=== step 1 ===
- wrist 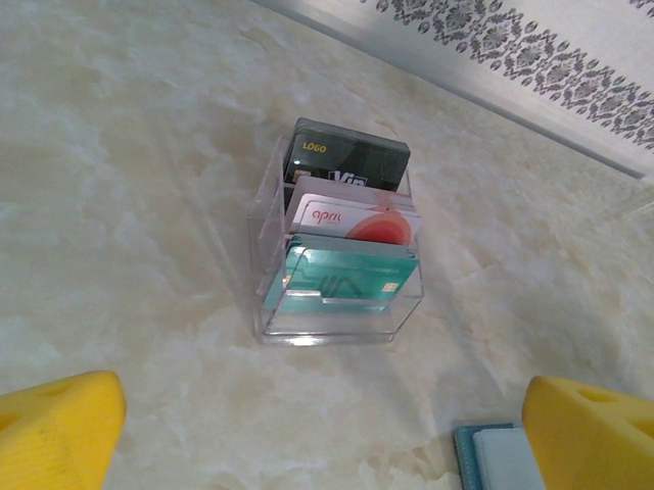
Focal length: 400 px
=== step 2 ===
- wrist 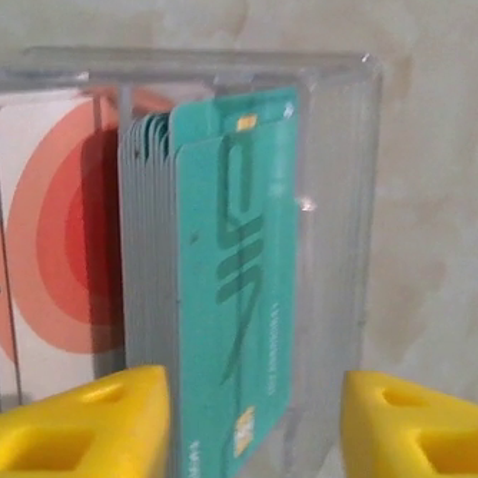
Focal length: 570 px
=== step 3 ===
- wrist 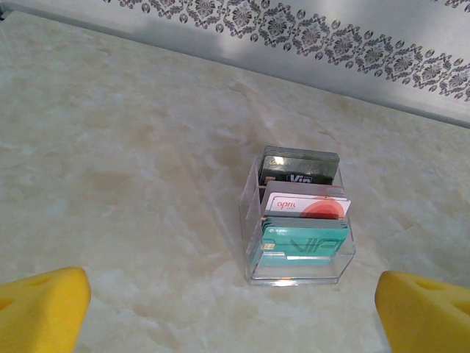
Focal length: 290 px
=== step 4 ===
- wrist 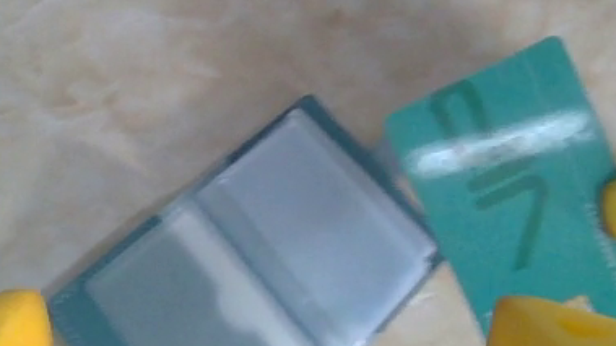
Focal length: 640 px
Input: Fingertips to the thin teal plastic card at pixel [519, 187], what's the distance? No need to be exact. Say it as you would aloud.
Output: One hundred eight millimetres
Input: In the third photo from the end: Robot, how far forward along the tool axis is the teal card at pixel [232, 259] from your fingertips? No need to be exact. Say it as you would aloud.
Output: Thirty millimetres
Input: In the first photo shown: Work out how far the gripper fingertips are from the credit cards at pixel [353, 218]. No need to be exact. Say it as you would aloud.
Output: One hundred sixty-six millimetres
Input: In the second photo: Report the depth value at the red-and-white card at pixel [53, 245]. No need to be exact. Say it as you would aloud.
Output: Ninety-nine millimetres
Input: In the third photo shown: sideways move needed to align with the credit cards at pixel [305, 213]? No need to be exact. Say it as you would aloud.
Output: Seventy-four millimetres right
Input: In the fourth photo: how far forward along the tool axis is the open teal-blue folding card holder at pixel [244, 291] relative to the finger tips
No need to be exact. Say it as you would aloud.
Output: One hundred thirty-four millimetres
